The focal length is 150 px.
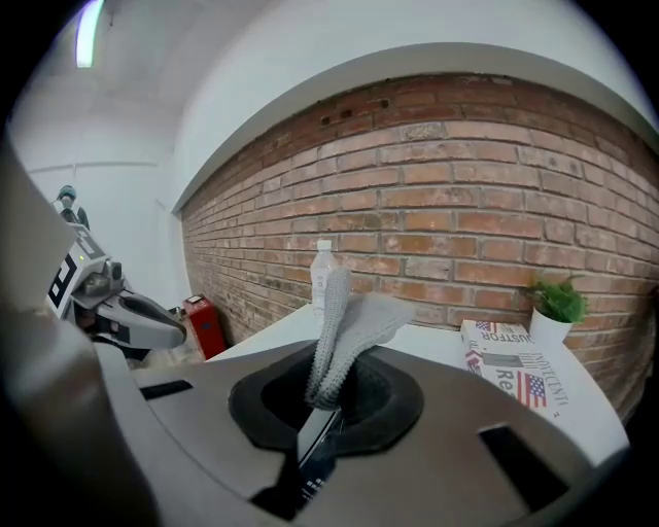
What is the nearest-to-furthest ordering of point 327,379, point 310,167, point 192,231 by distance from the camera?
point 327,379 < point 310,167 < point 192,231

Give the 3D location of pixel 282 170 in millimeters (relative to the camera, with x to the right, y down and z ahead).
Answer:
(-189, -358, 532)

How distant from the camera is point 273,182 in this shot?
0.56 metres

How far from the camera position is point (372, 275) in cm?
42.4

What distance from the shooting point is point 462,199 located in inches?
11.01

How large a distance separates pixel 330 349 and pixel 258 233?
27.04 inches

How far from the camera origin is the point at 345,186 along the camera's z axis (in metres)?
0.42

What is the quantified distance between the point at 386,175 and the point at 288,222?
0.36 m

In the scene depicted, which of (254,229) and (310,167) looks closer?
(310,167)

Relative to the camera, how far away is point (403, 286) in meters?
0.39

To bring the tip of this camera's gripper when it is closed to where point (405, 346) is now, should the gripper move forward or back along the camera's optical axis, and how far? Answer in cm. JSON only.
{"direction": "forward", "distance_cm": 20.1}

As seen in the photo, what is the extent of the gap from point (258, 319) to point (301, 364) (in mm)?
852

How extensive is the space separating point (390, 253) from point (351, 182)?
227 mm

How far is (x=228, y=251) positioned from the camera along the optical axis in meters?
0.85

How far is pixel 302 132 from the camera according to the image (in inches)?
18.13

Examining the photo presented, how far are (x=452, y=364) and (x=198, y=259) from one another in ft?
6.22

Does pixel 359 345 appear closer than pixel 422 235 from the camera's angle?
Yes

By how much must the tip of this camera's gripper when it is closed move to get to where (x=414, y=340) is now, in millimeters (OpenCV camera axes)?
(204, 130, 216)

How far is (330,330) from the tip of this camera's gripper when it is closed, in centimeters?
2.3

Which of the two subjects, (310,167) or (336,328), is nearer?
(336,328)

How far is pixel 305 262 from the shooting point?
21.25 inches

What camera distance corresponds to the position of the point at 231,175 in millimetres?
736

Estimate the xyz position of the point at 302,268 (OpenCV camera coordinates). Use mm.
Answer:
(-106, 17, 552)

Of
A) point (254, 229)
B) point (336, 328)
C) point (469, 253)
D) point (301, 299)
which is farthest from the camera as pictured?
point (254, 229)

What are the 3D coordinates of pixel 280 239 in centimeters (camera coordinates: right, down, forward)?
(-20.0, -9.4, 58.7)

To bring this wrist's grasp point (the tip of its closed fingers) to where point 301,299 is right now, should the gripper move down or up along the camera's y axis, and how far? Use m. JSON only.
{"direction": "down", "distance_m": 0.084}

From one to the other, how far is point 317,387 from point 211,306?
4.105 feet
